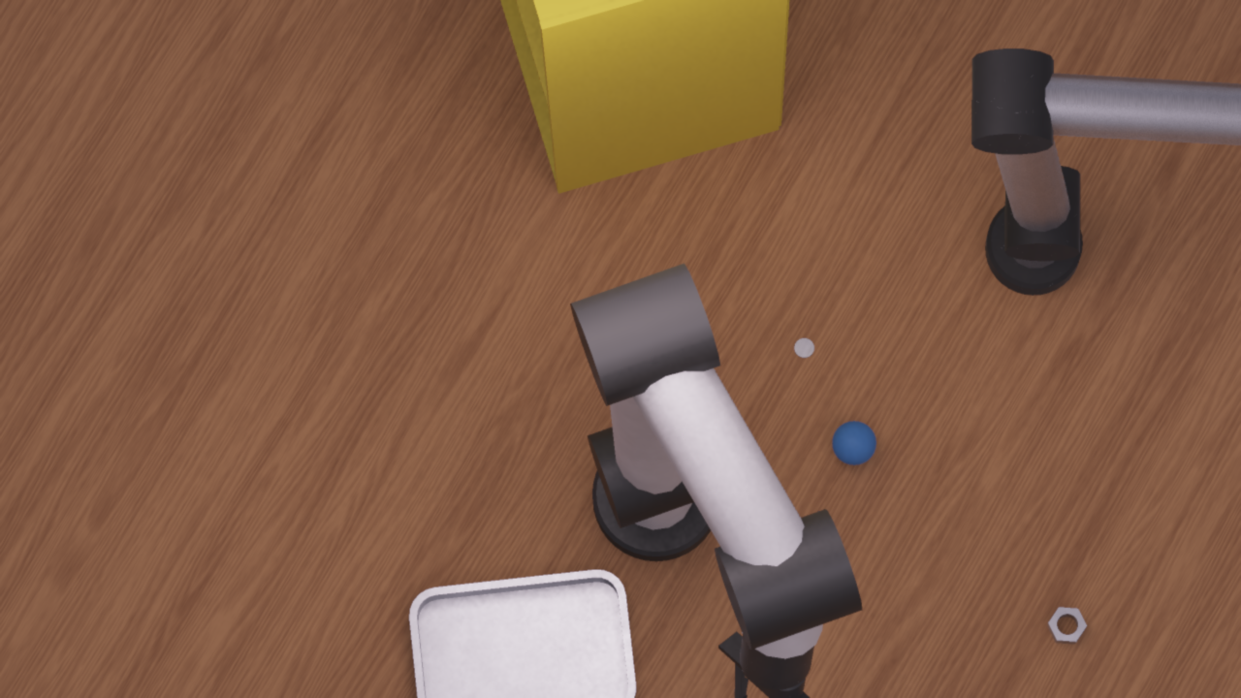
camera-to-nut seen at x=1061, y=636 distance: 4.92 m
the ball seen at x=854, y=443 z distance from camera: 4.94 m
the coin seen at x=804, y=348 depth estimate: 5.01 m
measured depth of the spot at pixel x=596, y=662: 4.94 m
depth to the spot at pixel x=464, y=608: 4.95 m
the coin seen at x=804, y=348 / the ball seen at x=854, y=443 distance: 0.12 m
